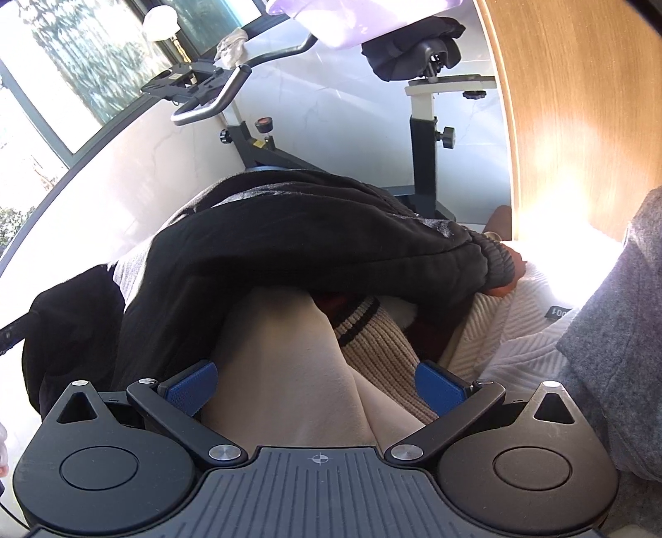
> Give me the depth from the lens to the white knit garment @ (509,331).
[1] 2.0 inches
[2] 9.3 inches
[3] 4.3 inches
[2]
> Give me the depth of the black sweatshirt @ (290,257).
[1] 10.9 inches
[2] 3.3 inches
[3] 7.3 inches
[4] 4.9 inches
[3]
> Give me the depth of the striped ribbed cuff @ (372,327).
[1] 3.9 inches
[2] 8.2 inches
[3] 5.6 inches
[2]
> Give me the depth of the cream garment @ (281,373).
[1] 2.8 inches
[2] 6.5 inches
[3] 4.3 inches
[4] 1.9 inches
[2]
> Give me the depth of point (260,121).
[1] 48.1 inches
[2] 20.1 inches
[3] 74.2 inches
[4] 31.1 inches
[4]
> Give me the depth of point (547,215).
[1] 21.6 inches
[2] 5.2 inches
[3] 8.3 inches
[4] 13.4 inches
[4]
